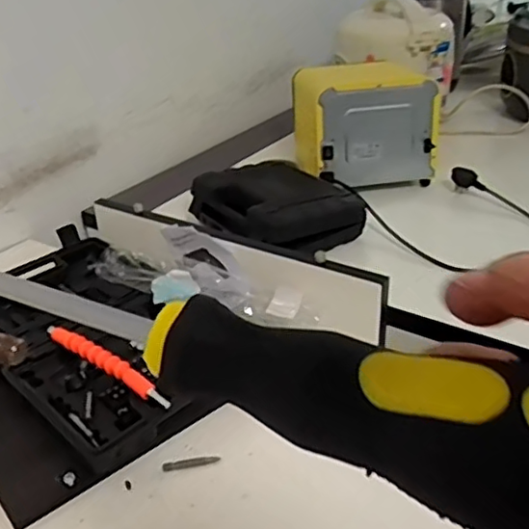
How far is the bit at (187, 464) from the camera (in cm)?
51.1
